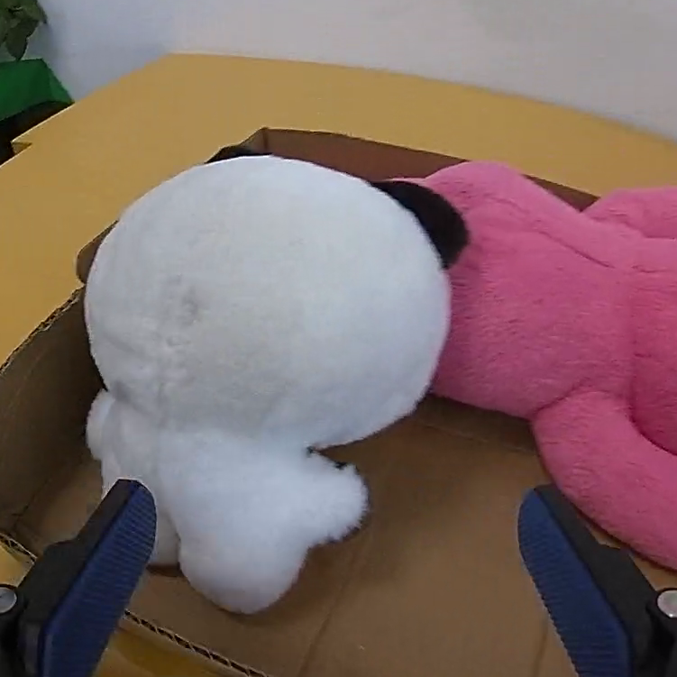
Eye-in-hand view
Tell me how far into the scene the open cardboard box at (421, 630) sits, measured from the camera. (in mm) 221 mm
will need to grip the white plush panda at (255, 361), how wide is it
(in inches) 5.3 in
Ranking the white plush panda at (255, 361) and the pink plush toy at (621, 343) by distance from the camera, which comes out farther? The pink plush toy
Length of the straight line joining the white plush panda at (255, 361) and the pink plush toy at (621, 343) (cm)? 18.5 cm
